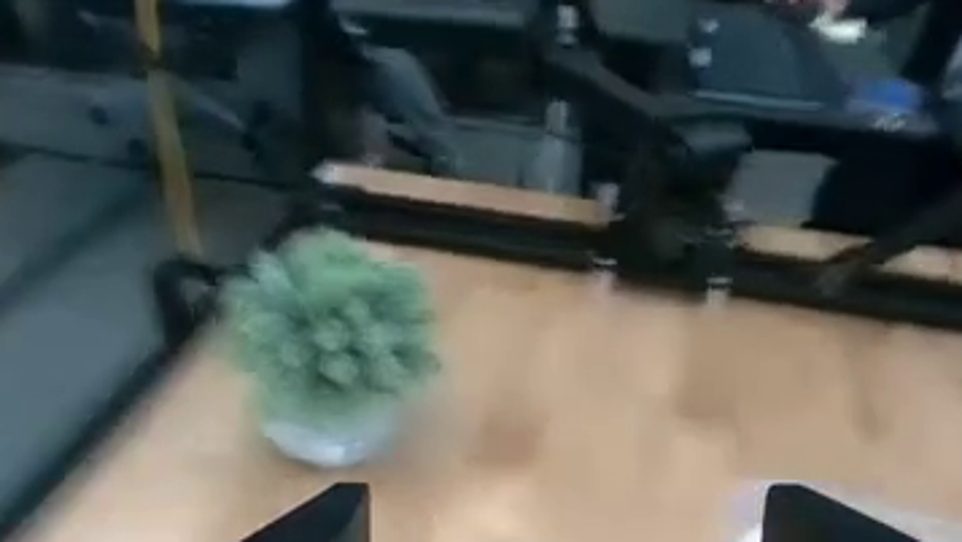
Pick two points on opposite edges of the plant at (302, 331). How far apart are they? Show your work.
Actual size: about 13.2 cm
Edges: (235, 349), (428, 298)
Size in the image = sqrt((428 - 235)^2 + (349 - 298)^2) = 200 px
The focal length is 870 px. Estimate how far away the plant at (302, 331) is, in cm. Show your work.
Depth = focal length * actual size / size in the image = 870 * 13.2 / 200 = 57.4 cm
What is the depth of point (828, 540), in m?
0.09
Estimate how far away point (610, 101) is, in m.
0.86
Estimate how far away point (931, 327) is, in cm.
81.8
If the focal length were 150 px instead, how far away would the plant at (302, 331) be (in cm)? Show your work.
Depth = focal length * actual size / size in the image = 150 * 13.2 / 200 = 9.9 cm
